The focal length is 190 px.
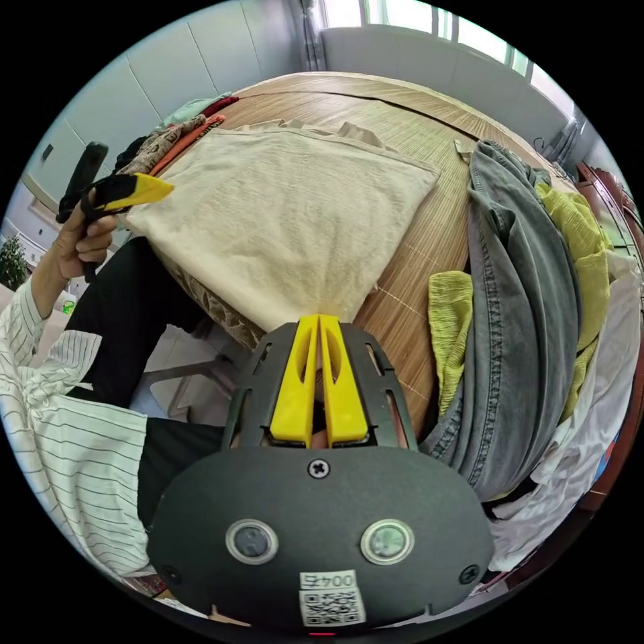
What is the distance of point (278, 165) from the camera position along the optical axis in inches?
8.98

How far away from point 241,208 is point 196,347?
31.12 inches

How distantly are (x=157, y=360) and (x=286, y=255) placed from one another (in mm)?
1084

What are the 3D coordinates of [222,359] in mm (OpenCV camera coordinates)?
(-414, 144, 695)

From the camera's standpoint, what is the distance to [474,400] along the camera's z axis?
0.125m

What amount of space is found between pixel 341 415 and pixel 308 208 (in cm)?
21.9

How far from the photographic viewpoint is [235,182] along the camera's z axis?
0.750 feet

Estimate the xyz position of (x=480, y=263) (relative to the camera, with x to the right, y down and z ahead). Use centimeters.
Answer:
(17.8, -6.9, 15.9)

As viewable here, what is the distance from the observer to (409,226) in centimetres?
20.3

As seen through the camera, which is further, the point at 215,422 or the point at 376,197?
the point at 215,422

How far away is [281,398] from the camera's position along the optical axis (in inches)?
2.74

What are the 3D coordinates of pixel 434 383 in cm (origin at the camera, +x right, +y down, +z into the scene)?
(11.0, 5.8, 15.9)

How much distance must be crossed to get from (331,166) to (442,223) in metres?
0.179

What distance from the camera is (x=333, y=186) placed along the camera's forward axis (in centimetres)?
20.6

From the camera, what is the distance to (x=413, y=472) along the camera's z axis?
0.041 m

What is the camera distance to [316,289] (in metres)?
0.174

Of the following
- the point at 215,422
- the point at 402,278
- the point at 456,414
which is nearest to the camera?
the point at 456,414

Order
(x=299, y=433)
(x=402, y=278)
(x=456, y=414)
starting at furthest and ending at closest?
(x=402, y=278) > (x=456, y=414) > (x=299, y=433)

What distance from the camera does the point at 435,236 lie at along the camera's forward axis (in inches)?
7.72

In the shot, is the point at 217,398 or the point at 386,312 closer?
the point at 386,312

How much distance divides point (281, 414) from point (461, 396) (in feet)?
0.539

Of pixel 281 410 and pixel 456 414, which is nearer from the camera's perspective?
pixel 281 410

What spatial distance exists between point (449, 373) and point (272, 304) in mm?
183
